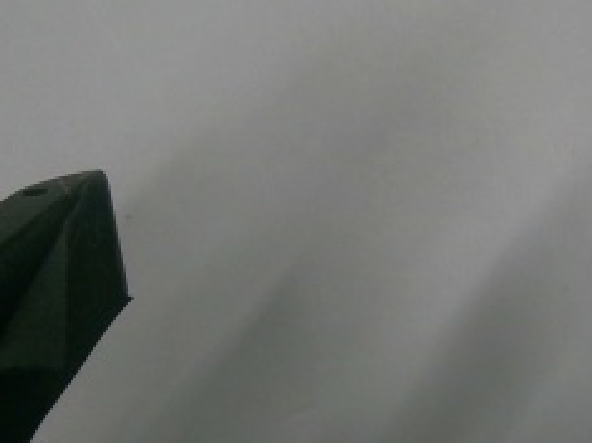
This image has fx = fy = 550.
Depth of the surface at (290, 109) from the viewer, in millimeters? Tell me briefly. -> The surface at (290, 109) sits 138 mm from the camera.
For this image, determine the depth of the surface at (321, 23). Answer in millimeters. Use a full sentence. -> In this image, the depth of the surface at (321, 23) is roughly 143 mm.
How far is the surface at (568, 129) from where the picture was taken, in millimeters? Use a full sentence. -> Along the camera's viewing axis, the surface at (568, 129) is 127 mm out.
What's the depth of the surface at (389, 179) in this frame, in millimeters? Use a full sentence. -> From the lens, the surface at (389, 179) is about 130 mm away.
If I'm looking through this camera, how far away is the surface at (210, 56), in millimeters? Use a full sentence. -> As far as I can tell, the surface at (210, 56) is 144 mm from the camera.
